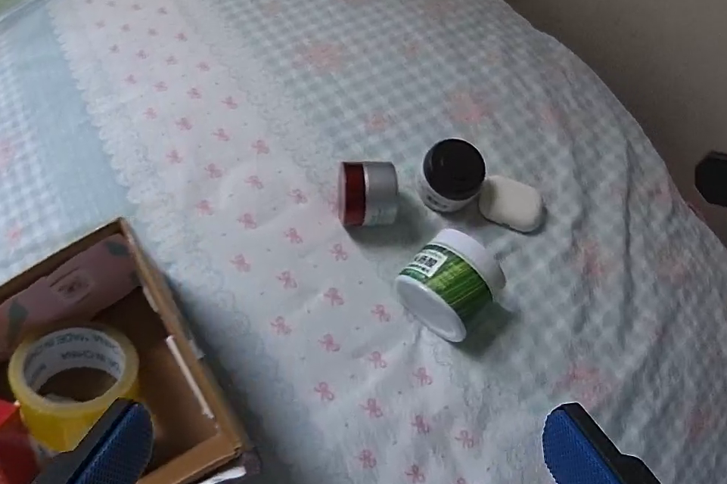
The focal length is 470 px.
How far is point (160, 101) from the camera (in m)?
0.406
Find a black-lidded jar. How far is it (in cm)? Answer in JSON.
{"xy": [454, 175], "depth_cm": 36.4}
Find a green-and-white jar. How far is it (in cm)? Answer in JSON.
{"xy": [452, 285], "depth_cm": 31.3}
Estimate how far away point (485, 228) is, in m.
0.395
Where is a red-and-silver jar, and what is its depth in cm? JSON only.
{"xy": [368, 193], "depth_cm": 34.7}
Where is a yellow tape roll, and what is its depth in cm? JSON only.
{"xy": [73, 383], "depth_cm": 31.5}
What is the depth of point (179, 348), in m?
0.255
